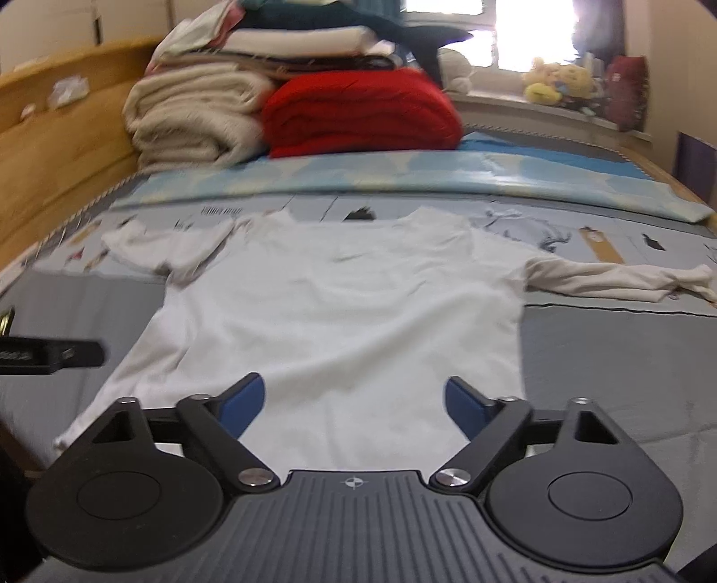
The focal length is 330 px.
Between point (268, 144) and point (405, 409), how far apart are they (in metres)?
0.928

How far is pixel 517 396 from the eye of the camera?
0.883 ft

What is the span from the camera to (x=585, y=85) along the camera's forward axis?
95.3 cm

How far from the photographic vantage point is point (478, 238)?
0.484 m

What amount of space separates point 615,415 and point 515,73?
207.1cm

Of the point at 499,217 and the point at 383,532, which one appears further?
the point at 499,217

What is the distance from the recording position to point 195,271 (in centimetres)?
50.6

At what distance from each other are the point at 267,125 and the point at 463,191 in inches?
23.28

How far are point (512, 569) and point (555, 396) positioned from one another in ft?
0.924

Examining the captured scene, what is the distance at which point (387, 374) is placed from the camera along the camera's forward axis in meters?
0.310

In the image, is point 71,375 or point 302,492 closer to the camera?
point 302,492

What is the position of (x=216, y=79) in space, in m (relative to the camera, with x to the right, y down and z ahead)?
(-0.433, -0.693, 0.809)

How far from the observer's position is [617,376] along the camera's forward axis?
261 millimetres

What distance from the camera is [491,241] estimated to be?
0.474 m

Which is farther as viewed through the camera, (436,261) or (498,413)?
(436,261)

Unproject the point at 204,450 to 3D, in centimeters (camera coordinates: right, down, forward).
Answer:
(-3.5, 3.4, 6.6)

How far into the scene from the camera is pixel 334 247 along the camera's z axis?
504 millimetres
